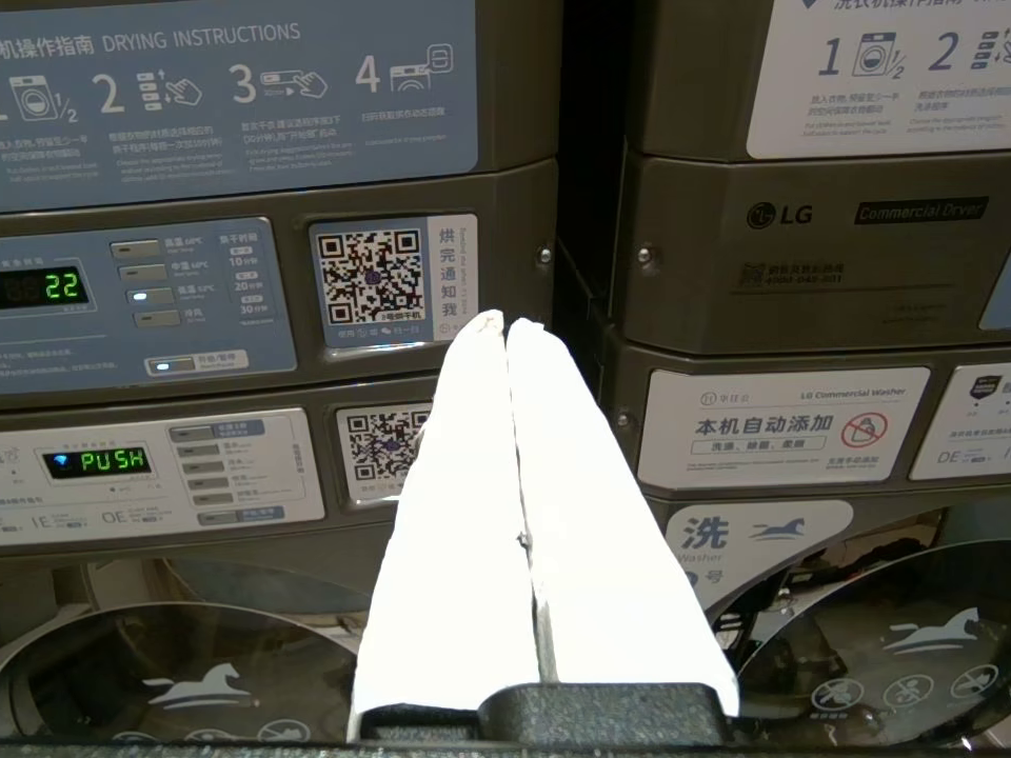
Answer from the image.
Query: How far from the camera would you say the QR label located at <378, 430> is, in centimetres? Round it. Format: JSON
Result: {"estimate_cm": 50}
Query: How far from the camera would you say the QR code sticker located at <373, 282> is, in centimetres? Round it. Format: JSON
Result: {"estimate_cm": 43}
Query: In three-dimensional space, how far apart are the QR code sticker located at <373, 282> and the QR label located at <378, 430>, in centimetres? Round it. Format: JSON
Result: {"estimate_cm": 11}
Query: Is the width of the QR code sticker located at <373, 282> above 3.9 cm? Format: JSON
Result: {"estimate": true}
